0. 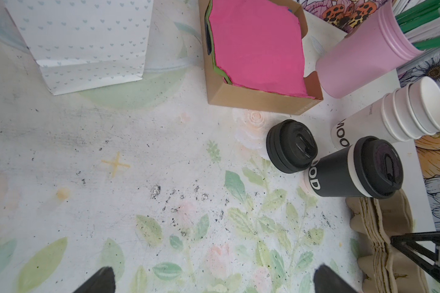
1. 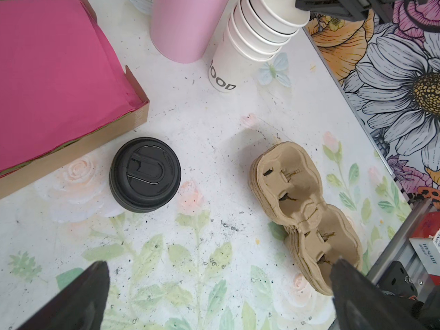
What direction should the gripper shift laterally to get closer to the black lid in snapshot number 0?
right
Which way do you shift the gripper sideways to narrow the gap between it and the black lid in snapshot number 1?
left
